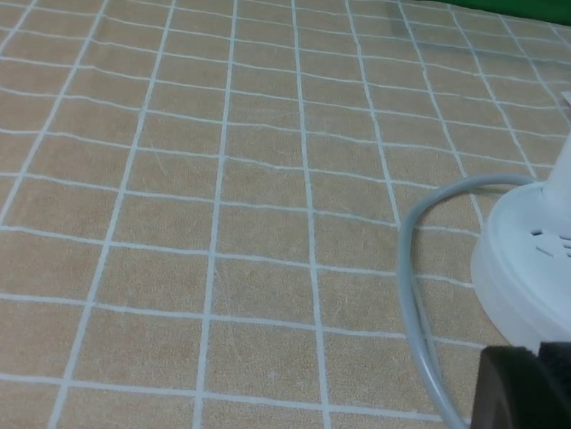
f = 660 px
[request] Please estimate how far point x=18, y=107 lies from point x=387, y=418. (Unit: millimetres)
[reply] 273mm.
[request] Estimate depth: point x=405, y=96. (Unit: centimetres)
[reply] 47.6cm.
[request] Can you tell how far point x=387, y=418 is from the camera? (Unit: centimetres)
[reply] 25.7cm.
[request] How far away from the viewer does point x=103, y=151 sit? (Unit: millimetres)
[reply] 366mm.
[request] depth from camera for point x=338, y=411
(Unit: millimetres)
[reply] 256mm.
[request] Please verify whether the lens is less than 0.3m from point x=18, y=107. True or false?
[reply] False.
